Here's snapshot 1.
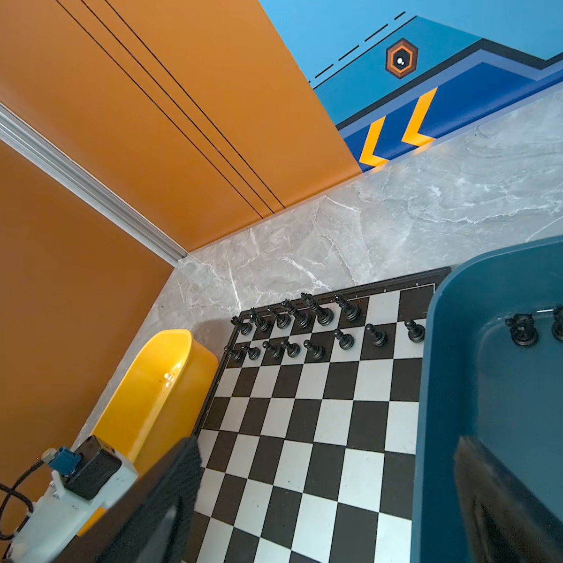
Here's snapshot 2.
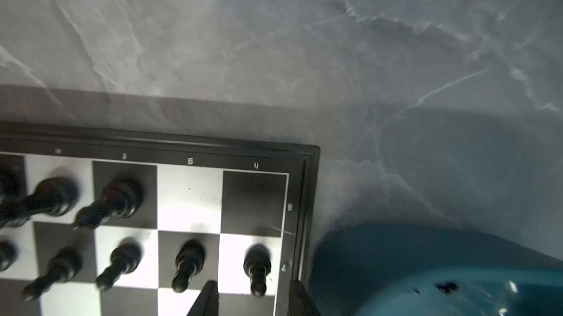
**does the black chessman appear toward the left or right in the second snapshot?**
left

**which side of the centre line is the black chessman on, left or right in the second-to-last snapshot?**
right

